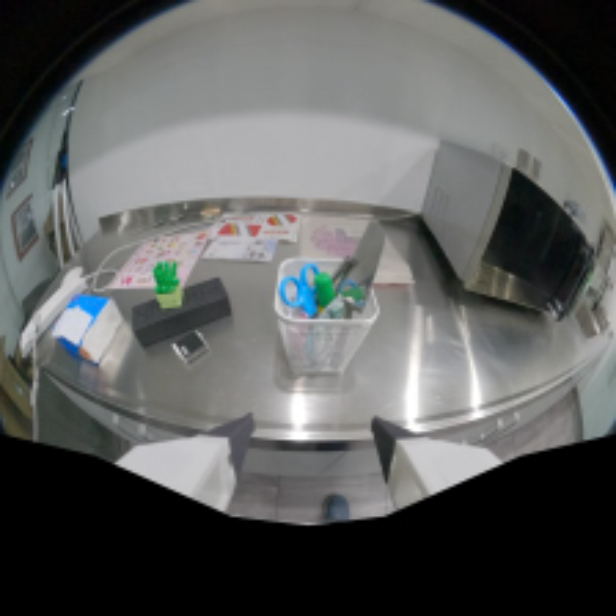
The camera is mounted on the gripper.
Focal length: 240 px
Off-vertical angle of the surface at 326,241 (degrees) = 90°
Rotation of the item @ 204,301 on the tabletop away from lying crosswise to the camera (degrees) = 32°
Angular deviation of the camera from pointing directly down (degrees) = 45°
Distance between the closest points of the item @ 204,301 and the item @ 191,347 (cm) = 1.7 cm
